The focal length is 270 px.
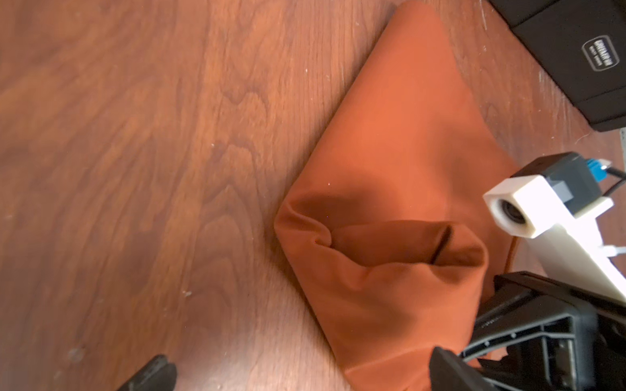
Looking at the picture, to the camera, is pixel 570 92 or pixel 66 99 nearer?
pixel 66 99

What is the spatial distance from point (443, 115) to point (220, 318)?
0.243 meters

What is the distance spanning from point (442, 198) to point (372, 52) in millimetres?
126

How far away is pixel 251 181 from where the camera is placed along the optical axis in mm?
152

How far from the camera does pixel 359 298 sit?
13.6 cm

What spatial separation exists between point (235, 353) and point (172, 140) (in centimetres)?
10.5

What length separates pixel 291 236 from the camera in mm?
150

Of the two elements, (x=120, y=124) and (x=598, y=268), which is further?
(x=598, y=268)

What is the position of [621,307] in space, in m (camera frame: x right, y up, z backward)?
(0.187, -0.064, -0.167)

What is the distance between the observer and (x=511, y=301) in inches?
7.44

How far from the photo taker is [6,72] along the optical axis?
0.108 meters

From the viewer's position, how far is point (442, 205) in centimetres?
23.4

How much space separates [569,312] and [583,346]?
0.072 ft

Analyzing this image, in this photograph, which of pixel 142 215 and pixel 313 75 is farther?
pixel 313 75

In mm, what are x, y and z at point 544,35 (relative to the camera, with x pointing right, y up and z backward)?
(291, 187, -357)

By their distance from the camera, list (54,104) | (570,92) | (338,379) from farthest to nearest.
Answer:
(570,92) → (338,379) → (54,104)

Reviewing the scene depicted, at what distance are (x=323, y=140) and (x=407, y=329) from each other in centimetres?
11.3

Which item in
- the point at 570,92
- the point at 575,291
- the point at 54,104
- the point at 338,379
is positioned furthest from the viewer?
the point at 570,92

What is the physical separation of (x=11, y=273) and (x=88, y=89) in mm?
77

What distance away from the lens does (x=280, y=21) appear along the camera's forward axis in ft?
0.593

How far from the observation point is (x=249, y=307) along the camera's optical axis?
0.140 m

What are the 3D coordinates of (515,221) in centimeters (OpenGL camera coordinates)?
(14.1, -1.7, -19.3)

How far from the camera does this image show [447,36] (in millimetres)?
282
